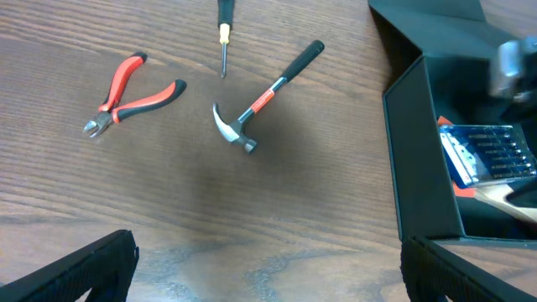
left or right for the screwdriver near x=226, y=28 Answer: Left.
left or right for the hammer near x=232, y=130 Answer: Left.
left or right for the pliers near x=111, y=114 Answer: Left.
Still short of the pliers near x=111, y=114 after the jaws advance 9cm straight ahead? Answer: Yes.
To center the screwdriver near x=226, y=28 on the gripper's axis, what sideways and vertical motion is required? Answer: 5.4cm to the left / 6.0cm up.
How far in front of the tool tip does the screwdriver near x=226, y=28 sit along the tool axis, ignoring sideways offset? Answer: 29.8cm.
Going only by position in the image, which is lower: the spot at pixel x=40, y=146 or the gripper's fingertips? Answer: The gripper's fingertips.
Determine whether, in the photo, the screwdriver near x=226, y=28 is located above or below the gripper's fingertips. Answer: Above.
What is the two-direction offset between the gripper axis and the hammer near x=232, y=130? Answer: 4.0cm to the left / 3.4cm down.
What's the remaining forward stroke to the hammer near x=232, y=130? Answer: 19.7cm.
